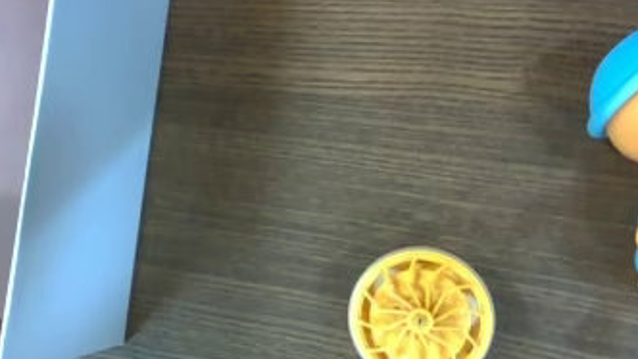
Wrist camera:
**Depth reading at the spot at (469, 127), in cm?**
25.9 centimeters

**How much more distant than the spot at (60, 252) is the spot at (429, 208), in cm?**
4.8 centimeters

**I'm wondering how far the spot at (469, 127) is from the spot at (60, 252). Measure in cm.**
16.5 centimeters

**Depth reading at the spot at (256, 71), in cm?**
27.4 centimeters

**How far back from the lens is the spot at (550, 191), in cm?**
25.2 centimeters

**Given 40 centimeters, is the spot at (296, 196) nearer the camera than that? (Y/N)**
Y

